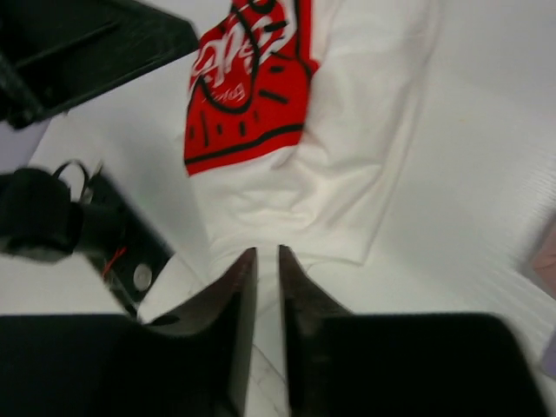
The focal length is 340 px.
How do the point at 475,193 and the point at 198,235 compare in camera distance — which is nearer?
the point at 475,193

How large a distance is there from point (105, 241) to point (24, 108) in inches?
10.63

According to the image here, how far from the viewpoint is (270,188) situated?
0.301 m

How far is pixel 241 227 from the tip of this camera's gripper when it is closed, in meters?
0.196

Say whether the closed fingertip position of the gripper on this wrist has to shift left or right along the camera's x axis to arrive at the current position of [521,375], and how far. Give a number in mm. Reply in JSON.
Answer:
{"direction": "right", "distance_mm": 27}

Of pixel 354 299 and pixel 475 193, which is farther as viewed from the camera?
pixel 354 299

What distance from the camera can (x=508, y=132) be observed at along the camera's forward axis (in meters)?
0.243

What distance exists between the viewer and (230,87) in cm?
29.0

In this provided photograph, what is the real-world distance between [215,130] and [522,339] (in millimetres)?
275

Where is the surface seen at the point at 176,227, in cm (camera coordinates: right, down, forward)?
(-11.7, 1.8, 38.9)

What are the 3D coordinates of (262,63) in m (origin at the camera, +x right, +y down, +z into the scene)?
(-0.014, -0.118, 0.275)

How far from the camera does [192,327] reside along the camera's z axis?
6.8cm

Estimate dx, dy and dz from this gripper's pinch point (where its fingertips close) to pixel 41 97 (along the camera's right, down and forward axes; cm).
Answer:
(-10.6, -7.2, 0.8)

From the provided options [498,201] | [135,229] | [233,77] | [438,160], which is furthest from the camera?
[135,229]

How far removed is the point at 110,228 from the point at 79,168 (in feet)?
0.559

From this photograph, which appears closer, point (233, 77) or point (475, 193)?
point (475, 193)

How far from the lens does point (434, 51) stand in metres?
0.279

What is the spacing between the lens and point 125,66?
164 mm

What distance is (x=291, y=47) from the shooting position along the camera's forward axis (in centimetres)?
27.1

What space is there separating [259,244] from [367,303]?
0.114 meters

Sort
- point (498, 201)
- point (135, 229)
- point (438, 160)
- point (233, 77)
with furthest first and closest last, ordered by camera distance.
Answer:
point (135, 229) → point (233, 77) → point (438, 160) → point (498, 201)

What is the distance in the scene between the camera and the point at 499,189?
0.787ft

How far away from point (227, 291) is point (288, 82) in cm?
21.1

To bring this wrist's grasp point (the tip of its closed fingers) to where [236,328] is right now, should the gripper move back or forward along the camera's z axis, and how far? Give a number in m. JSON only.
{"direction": "back", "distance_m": 0.063}

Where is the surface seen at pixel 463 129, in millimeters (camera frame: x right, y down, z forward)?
(139, -62, 258)

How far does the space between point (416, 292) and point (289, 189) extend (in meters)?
0.132

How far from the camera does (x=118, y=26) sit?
0.517ft
